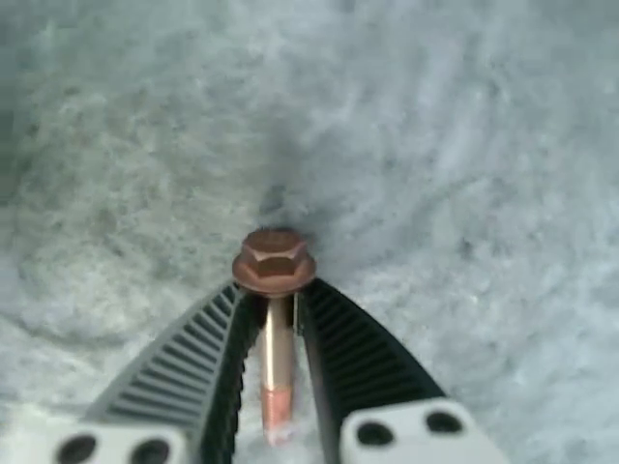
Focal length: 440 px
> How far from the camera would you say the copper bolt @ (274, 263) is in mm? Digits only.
104
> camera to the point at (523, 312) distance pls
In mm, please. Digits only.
132
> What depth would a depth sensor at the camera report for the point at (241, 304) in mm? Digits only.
107
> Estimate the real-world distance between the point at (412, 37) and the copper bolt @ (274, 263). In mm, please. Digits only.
58
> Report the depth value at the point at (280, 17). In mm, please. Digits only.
91
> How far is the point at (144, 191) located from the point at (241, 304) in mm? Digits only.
36
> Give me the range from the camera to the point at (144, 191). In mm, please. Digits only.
107
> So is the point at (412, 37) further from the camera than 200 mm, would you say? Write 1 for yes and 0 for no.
0
